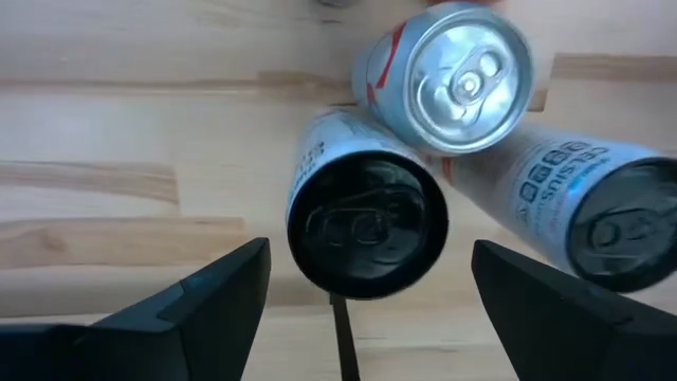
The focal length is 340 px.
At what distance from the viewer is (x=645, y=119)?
0.27 meters

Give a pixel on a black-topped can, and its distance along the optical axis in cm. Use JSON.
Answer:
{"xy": [369, 224], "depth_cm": 11.2}

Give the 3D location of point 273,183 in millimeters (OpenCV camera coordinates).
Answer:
(-52, -8, 264)

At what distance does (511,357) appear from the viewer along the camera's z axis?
88 mm

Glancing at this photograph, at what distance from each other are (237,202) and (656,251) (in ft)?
0.80

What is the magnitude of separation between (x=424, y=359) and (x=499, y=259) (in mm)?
282

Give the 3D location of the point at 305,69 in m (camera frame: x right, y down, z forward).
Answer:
(-0.026, -0.088, 0.241)

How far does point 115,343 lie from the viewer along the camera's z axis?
4.3cm

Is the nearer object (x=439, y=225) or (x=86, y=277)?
(x=439, y=225)

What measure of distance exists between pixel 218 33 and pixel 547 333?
0.801 ft

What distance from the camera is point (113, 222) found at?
0.866 ft

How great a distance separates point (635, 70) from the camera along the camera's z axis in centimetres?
26.1

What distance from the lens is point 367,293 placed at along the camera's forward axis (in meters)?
0.12

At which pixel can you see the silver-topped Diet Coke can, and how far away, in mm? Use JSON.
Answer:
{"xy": [460, 79], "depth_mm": 133}

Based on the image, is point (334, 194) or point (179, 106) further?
point (179, 106)

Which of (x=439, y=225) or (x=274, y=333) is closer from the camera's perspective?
(x=439, y=225)

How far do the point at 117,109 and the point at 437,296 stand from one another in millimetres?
296

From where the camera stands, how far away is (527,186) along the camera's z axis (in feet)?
0.48

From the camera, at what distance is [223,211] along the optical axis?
10.55 inches
